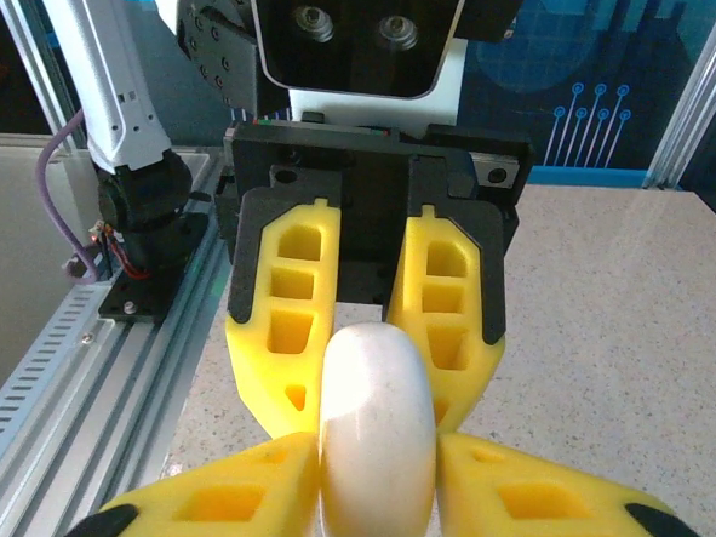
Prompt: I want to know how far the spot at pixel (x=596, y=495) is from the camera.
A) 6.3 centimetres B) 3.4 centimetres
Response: A

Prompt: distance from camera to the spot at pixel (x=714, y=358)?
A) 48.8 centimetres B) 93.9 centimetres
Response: A

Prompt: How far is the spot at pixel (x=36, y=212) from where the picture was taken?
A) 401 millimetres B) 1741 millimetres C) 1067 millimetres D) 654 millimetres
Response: D

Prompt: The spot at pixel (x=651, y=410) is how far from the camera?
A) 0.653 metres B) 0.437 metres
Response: B

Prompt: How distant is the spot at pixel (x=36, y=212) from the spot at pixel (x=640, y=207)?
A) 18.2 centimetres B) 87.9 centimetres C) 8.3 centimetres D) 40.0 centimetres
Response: B

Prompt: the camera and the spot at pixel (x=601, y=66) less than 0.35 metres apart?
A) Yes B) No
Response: B

